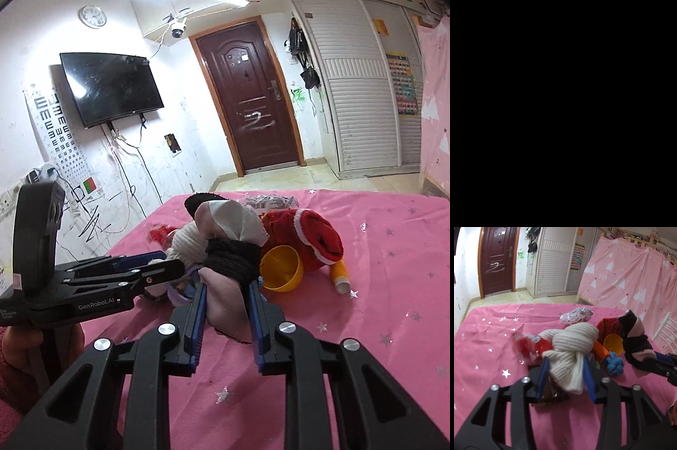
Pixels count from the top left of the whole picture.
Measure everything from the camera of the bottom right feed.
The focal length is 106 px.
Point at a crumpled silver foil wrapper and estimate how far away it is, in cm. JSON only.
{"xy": [576, 316], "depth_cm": 20.1}
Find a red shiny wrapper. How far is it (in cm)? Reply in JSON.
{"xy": [531, 347], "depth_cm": 12.5}
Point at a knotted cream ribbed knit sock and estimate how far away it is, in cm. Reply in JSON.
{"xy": [572, 345], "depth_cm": 11.3}
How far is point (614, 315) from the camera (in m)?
0.348
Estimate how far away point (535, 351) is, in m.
0.122
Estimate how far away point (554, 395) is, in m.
0.111
